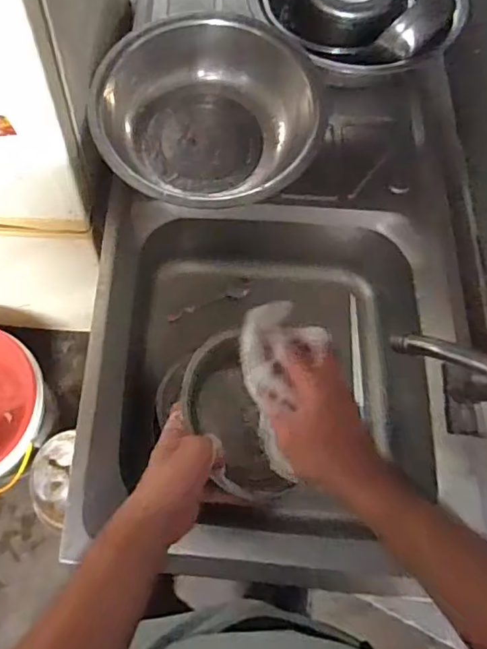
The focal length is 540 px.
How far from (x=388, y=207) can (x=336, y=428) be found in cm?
52.0

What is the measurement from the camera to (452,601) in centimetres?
43.1

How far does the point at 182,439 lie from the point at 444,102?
2.387 ft

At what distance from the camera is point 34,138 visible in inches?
24.37

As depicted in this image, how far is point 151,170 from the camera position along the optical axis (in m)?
0.81

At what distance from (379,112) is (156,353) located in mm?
570

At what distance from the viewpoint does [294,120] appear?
0.80 metres

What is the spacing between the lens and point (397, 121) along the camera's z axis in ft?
3.05

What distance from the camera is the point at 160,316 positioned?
35.60 inches

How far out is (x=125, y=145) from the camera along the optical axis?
2.564ft

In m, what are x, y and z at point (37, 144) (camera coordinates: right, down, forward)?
(-0.269, -0.236, 0.634)

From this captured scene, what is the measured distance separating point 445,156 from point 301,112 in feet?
0.93

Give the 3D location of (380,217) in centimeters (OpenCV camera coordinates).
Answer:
(19.7, -17.6, 85.8)

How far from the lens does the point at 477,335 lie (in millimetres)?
835

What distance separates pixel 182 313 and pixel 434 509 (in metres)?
0.55

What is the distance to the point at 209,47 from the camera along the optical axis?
770 millimetres

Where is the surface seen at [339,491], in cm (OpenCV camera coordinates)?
(6.7, 12.3, 46.8)

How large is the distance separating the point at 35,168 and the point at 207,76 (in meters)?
0.30
